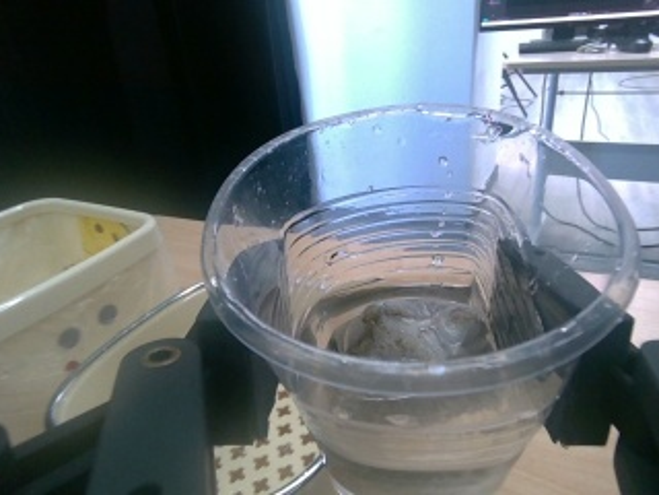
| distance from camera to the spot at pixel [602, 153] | 5.6 feet. |
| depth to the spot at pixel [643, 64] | 4.1 feet. |
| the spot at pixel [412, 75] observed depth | 5.9 feet. |
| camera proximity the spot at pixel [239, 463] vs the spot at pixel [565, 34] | The spot at pixel [239, 463]. |
